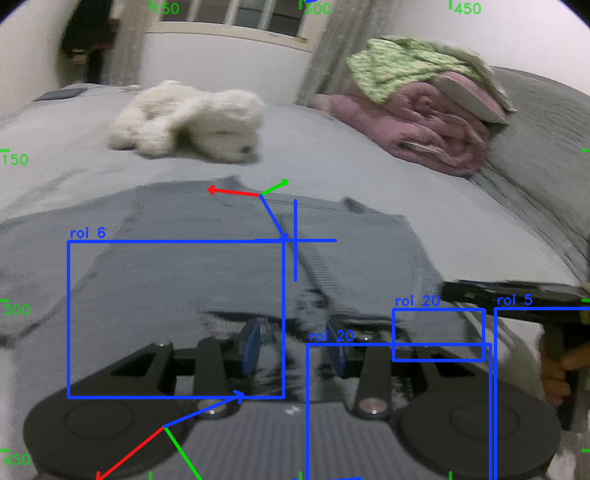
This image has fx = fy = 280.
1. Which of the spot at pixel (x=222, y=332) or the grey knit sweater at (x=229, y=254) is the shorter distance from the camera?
Of the spot at pixel (x=222, y=332) and the grey knit sweater at (x=229, y=254), nearest the camera position is the spot at pixel (x=222, y=332).
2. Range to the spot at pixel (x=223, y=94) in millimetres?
In camera coordinates, the spot at pixel (x=223, y=94) has a depth of 361 millimeters.
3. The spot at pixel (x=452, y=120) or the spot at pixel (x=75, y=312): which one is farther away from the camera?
Ranking the spot at pixel (x=452, y=120) and the spot at pixel (x=75, y=312) by depth, the farther comes out as the spot at pixel (x=452, y=120).
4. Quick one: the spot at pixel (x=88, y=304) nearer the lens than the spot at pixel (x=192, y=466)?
no
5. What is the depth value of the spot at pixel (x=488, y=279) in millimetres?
Measured from the camera, the spot at pixel (x=488, y=279) is 324 millimeters away.
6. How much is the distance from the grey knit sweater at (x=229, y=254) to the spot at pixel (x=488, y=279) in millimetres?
Between the grey knit sweater at (x=229, y=254) and the spot at pixel (x=488, y=279), the distance is 350 millimeters.
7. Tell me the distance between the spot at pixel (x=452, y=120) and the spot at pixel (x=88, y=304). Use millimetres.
From the spot at pixel (x=452, y=120) to the spot at pixel (x=88, y=304) it is 1105 millimeters.
